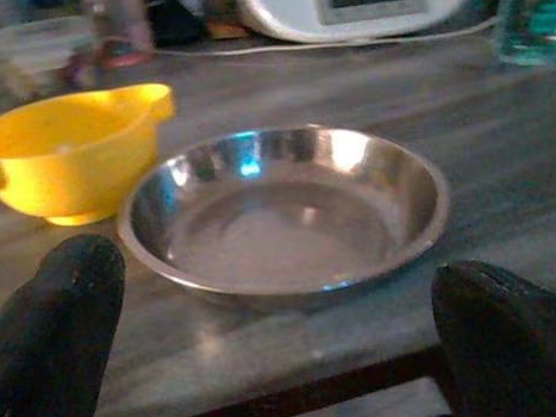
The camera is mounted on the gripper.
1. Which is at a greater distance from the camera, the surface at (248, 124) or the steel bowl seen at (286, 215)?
The surface at (248, 124) lies farther out.
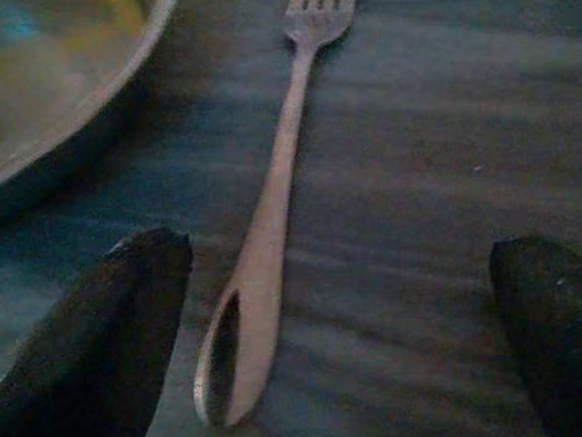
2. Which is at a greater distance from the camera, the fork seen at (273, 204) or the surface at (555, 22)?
The surface at (555, 22) lies farther out.
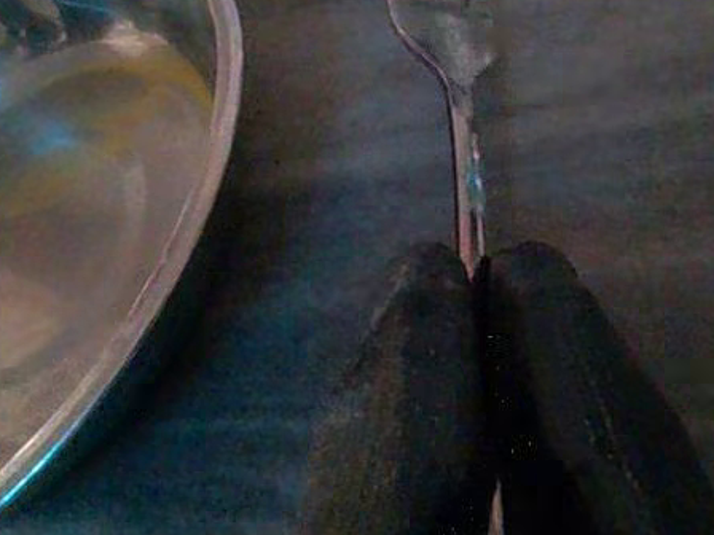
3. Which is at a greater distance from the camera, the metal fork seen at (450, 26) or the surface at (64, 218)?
The surface at (64, 218) lies farther out.
